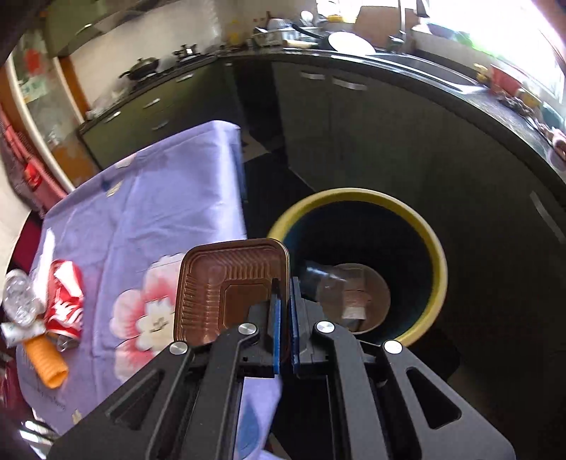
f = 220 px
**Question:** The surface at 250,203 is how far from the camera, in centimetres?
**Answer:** around 123.5 cm

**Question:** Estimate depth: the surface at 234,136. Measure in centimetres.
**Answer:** around 40.7 cm

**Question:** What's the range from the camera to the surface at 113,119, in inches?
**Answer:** around 45.5 in

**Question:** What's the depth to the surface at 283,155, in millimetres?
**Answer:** around 1297 mm

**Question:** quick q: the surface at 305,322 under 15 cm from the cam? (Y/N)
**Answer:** Y

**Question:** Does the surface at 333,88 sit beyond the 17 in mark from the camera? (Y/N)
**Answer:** Y

